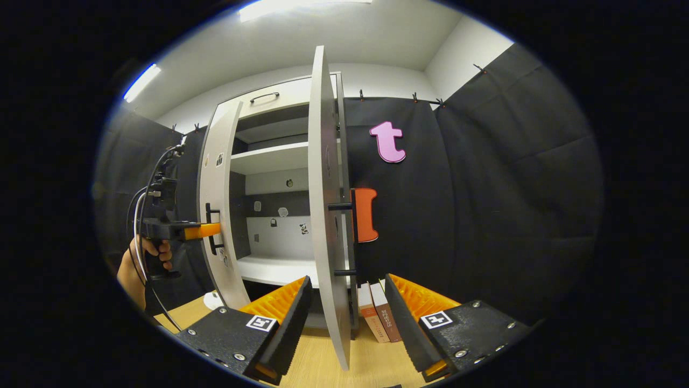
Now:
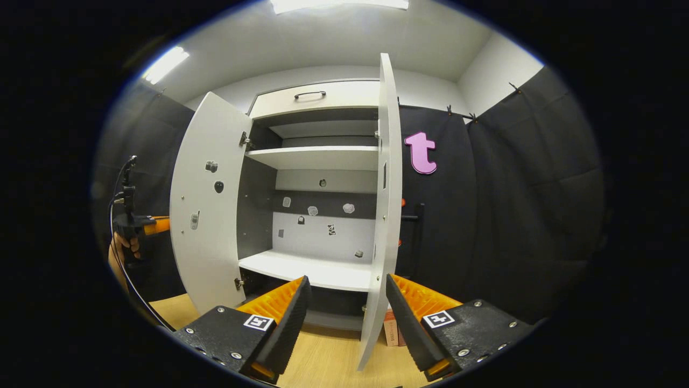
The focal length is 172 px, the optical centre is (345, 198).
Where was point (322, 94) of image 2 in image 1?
[275, 95]
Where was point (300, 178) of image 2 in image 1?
[267, 180]
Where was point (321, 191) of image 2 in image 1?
[289, 191]
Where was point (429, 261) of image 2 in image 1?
[411, 250]
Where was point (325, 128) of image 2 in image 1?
[285, 128]
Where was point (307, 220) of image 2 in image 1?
[279, 221]
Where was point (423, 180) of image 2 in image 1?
[393, 169]
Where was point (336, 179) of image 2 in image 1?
[302, 177]
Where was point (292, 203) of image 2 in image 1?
[263, 207]
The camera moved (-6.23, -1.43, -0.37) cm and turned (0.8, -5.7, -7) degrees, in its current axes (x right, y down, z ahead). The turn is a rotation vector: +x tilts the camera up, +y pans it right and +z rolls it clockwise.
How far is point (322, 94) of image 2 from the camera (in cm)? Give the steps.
Match in image 1: (275, 95)
Lens distortion: too large to triangulate
Depth by eye ≈ 47.2 cm
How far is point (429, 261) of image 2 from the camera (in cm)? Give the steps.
Match in image 1: (411, 250)
Lens distortion: too large to triangulate
Depth by eye ≈ 79.7 cm
